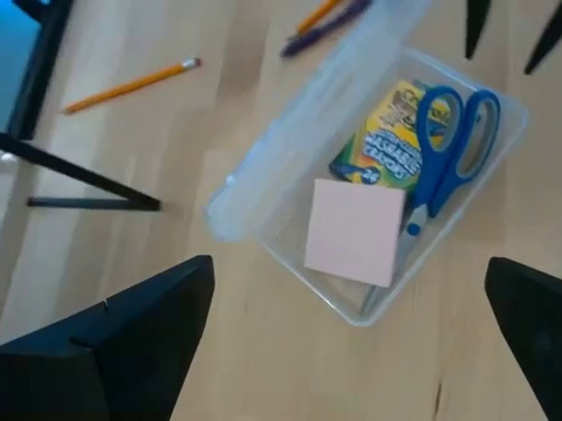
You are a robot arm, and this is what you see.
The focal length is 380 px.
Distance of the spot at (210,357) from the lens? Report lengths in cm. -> Depth: 34.1 centimeters.
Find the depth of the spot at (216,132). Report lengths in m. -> Its depth is about 0.402 meters.
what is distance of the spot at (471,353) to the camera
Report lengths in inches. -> Somewhere near 10.8 inches.
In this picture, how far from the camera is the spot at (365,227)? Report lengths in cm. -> Maybe 29.8 centimeters.
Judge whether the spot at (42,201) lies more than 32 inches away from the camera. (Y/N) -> N.
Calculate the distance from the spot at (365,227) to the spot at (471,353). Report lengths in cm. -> roughly 12.5 centimeters
